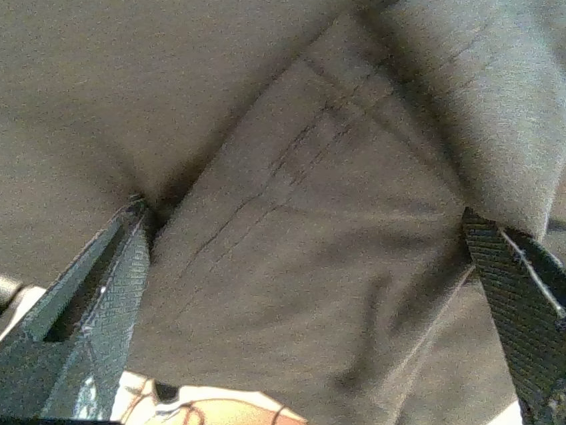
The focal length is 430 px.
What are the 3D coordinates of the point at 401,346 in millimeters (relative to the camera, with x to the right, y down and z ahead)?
(35, 40, 129)

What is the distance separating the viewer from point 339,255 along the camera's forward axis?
0.113 meters

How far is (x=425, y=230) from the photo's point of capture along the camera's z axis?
11.0 centimetres

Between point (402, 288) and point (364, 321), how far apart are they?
17 millimetres

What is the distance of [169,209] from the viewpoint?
0.361ft

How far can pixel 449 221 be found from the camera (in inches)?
4.35

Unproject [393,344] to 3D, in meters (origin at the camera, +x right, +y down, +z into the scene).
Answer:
(0.033, 0.040, 0.130)

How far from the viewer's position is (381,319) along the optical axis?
5.07 inches

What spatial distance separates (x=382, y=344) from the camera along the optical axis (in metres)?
0.133

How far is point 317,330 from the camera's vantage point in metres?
0.131

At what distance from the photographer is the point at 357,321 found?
0.427 ft

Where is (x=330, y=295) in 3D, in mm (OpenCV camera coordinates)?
(13, 23, 122)

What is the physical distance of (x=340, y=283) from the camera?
11.9 centimetres
